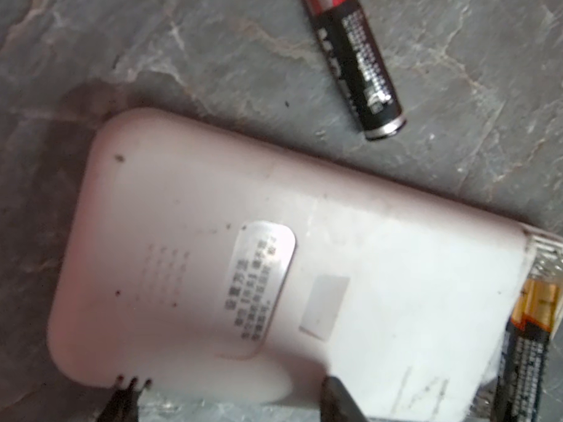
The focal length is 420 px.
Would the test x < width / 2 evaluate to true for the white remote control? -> yes
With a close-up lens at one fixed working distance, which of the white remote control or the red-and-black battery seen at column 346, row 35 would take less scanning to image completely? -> the red-and-black battery
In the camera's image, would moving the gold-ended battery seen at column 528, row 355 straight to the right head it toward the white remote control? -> no
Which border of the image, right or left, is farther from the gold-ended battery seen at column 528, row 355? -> left
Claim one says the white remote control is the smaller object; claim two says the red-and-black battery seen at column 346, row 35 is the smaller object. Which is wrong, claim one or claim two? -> claim one
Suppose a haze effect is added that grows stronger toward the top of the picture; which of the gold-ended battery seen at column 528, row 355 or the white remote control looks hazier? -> the white remote control
